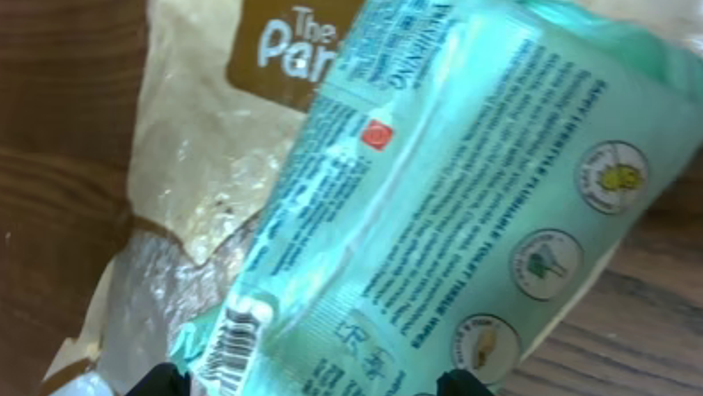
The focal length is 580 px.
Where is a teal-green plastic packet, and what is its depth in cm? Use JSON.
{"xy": [510, 118], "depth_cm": 10.7}
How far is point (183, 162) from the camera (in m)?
0.163
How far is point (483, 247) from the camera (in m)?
0.107
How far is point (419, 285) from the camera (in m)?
0.112
